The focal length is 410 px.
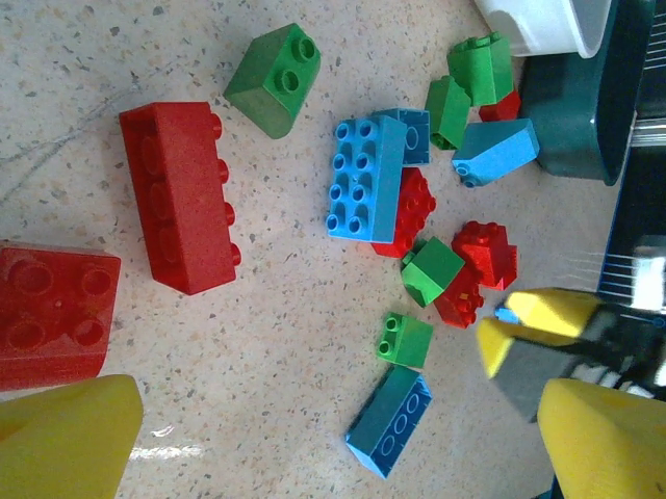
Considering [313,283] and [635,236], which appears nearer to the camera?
[313,283]

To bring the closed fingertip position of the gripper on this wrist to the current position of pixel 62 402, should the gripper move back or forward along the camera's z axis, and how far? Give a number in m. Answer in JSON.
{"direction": "back", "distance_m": 0.018}

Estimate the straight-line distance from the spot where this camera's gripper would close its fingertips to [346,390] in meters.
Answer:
0.17

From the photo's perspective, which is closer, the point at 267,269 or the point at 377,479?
the point at 267,269

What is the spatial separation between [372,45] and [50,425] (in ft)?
0.76

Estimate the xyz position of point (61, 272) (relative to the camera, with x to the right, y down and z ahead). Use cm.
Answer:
(-8.1, 0.7, 12.0)

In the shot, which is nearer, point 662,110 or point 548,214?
point 548,214

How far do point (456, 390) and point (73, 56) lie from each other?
36.1cm

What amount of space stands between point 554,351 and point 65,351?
0.798 ft

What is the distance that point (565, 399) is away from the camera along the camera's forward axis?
0.274ft

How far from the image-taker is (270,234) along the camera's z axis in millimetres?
197

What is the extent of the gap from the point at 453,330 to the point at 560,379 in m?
0.27

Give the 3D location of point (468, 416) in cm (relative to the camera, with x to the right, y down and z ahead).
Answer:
(13.2, 16.3, 39.2)

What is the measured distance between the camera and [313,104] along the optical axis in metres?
0.21

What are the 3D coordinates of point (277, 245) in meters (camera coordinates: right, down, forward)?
(-0.028, -0.002, 0.201)

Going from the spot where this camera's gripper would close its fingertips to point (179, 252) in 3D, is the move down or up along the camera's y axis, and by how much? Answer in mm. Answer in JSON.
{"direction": "up", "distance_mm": 33}

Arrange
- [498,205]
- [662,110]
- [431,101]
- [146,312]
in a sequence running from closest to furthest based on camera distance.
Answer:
[146,312], [431,101], [498,205], [662,110]

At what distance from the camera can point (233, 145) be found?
0.582ft

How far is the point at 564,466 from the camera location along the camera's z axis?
8.4 cm

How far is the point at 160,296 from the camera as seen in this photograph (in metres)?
0.16

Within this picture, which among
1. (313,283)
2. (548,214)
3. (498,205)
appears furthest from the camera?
(548,214)

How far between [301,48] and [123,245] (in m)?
0.10

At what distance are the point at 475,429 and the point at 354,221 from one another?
312mm

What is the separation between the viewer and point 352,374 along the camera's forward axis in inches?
10.10

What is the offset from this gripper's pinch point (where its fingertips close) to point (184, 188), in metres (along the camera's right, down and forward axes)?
(-0.049, -0.054, 0.038)

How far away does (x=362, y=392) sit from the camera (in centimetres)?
26.6

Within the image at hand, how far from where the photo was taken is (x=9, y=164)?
124 millimetres
